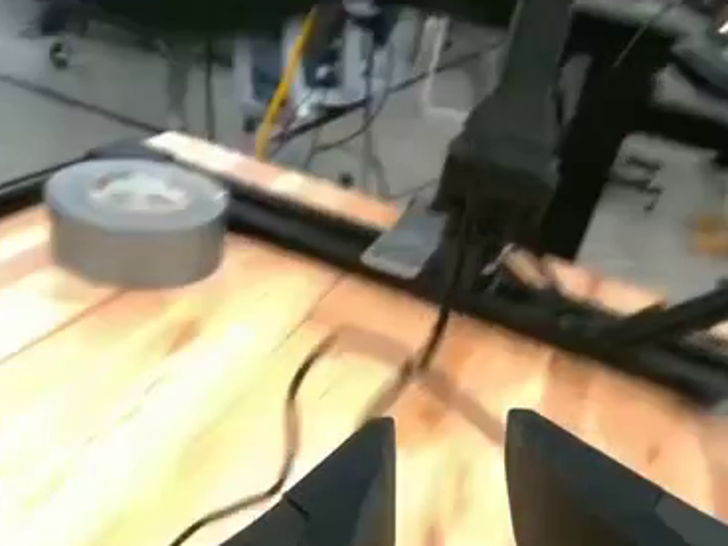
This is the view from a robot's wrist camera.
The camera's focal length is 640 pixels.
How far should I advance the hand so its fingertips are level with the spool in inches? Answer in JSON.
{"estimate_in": 15.2}
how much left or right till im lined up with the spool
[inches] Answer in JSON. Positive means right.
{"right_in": -7.8}
